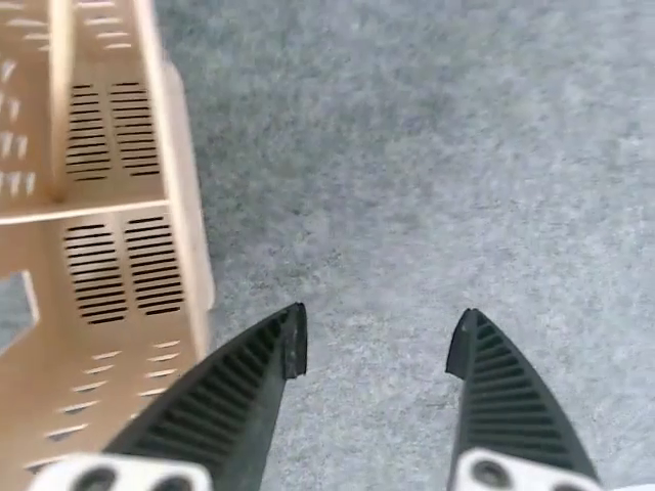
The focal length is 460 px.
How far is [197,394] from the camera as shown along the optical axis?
0.093 metres

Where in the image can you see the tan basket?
[183,204]

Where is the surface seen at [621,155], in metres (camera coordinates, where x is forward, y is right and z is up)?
(0.322, 0.206, 0.059)

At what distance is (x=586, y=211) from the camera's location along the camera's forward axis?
1.060 feet

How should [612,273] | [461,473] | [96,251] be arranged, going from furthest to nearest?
[612,273]
[96,251]
[461,473]

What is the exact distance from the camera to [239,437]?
8.7 cm

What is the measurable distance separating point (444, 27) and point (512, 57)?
49 millimetres

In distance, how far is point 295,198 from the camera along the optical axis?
0.270m

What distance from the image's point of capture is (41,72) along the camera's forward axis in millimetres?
224

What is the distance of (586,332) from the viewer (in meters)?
0.342

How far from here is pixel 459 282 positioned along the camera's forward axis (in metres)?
0.309

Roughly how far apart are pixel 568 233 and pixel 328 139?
183 mm

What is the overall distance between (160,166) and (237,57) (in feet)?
0.236

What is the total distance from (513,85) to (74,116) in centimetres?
25.4

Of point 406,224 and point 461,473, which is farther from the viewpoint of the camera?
point 406,224

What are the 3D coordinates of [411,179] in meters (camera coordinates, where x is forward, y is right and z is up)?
(0.288, 0.055, 0.038)

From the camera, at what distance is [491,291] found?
1.040 ft

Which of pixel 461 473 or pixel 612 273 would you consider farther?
pixel 612 273
